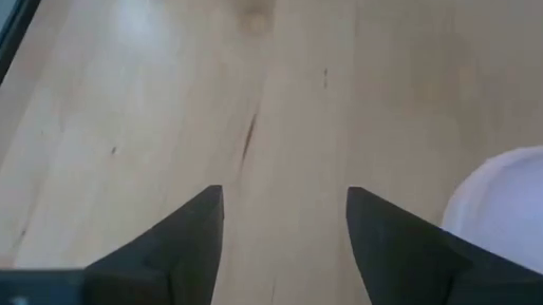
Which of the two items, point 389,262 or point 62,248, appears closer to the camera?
point 389,262

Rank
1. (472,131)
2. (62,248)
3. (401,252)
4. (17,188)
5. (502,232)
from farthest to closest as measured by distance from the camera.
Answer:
(17,188)
(62,248)
(472,131)
(502,232)
(401,252)

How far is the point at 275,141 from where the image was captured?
17.7cm

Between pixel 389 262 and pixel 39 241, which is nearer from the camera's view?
pixel 389 262

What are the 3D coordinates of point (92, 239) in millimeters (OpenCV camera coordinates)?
(-101, 49, 189)

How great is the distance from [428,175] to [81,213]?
0.613 ft

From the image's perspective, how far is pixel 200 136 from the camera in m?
0.193

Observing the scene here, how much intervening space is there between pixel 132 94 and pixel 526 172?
0.692ft

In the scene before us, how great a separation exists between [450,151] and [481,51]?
2.03 inches

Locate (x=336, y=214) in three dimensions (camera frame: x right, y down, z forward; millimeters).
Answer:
(28, 27, 154)

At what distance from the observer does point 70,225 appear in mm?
197

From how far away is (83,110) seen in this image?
9.17 inches

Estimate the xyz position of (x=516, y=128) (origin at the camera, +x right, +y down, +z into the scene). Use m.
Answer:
(0.100, -0.010, 0.145)

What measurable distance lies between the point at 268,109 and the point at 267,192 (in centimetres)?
4.6

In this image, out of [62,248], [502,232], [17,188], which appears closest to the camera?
[502,232]

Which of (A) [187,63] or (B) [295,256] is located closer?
(B) [295,256]

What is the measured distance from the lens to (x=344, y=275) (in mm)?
143

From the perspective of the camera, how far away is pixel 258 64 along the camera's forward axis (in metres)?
0.199

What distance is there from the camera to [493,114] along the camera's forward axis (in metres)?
0.149

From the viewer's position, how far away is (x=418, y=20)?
0.177m

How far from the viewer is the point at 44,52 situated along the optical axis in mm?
276

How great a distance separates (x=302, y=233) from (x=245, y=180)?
40mm

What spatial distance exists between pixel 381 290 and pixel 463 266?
1.10 inches
